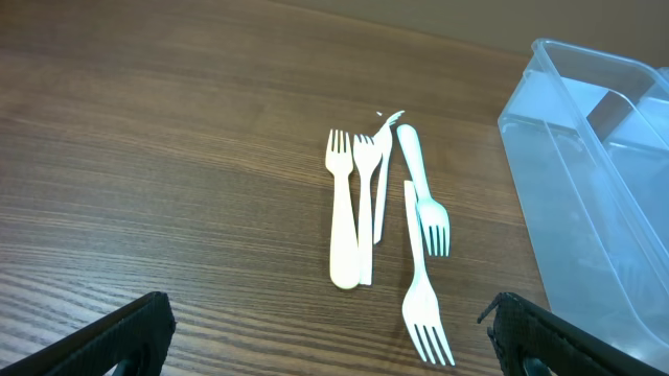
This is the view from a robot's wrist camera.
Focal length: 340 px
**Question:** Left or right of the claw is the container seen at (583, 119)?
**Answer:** right

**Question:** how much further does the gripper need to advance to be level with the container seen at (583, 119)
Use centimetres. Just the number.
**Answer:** 18

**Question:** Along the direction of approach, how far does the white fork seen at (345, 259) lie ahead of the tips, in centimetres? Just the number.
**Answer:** 13

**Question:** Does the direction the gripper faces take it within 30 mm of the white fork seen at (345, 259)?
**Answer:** No.

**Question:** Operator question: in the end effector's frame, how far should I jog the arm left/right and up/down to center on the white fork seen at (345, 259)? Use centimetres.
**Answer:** right by 1, down by 8

